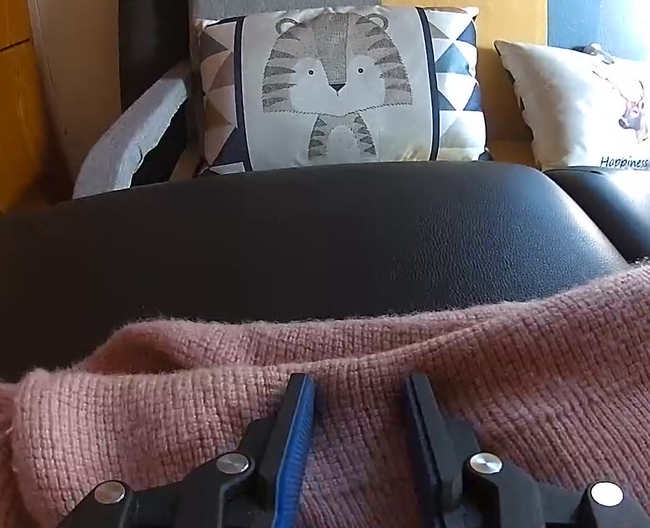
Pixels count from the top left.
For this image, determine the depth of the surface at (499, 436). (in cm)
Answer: 9.7 cm.
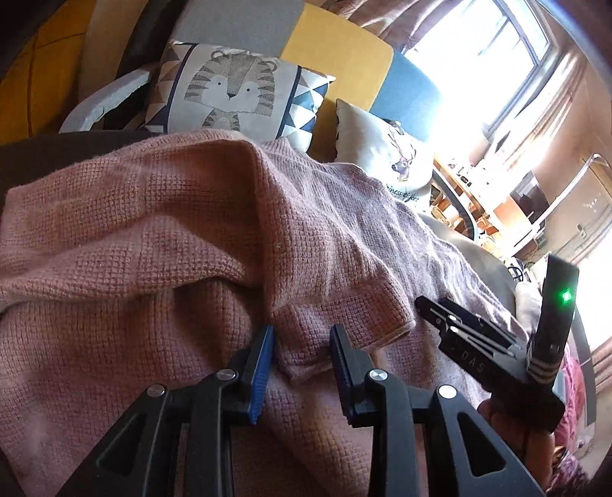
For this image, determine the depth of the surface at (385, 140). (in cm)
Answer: 66.9 cm.
